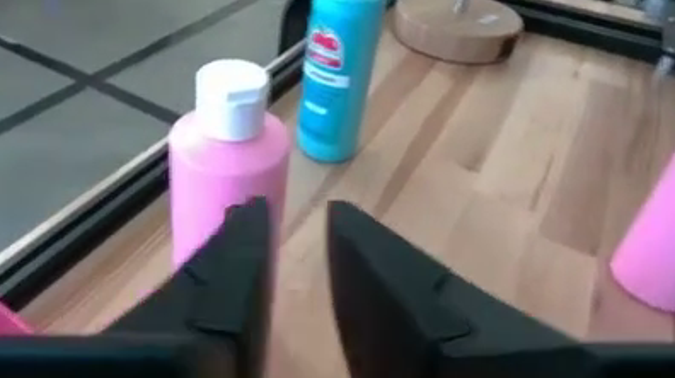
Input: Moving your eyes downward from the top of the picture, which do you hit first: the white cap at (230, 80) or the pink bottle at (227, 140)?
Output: The white cap
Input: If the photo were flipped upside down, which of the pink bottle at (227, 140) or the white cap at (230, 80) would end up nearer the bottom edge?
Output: The white cap
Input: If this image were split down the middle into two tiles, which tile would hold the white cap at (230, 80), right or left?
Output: Left
